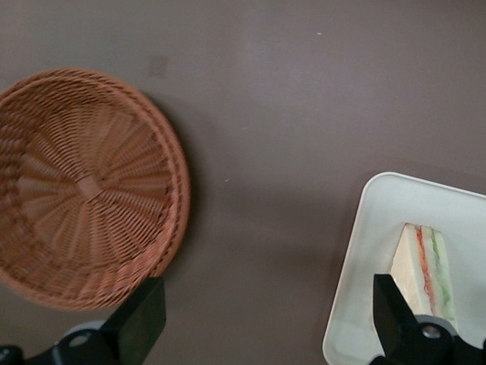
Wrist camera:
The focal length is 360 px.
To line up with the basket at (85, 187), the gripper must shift left.
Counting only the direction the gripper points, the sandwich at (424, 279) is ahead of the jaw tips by 205 millimeters.
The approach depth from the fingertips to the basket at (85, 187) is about 301 millimeters.
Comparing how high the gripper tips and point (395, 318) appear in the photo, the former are higher.
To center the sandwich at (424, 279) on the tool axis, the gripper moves 157 millimeters right and 124 millimeters down.
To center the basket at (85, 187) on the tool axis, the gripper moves 262 millimeters left and 46 millimeters down.
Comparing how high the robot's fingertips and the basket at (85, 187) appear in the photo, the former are lower.
